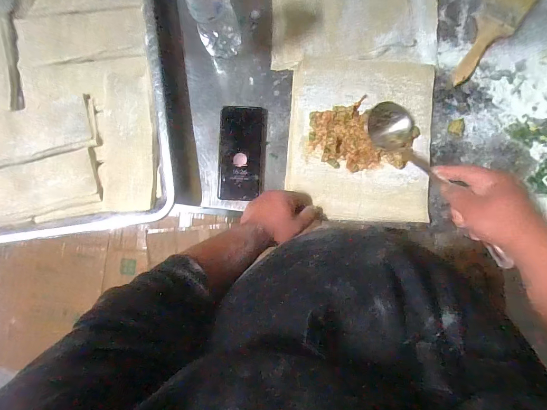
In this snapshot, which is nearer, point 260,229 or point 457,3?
point 260,229

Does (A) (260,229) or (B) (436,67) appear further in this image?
(B) (436,67)

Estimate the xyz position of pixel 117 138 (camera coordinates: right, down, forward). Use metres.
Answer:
(-0.266, -0.113, 0.541)

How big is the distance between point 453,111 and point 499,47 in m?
0.13

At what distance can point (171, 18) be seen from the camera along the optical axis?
54.5 cm

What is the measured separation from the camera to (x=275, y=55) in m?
0.56

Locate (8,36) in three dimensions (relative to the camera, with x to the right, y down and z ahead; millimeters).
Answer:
(-474, -301, 567)

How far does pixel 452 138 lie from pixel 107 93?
23.97 inches

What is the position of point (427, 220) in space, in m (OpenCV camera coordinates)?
(0.264, 0.027, 0.542)

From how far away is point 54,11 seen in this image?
562mm

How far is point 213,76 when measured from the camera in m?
0.56

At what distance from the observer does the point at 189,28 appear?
53.7cm

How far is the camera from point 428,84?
55.9 centimetres

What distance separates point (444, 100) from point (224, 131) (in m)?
0.40

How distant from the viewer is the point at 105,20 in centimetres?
55.3

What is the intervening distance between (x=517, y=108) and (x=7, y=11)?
91.1cm

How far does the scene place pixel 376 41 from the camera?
1.855ft

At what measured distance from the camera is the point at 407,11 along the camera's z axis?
0.56 meters

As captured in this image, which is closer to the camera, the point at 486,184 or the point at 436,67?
the point at 486,184

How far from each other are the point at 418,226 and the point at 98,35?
65.1 centimetres

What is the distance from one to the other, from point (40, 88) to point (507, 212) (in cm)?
73.7
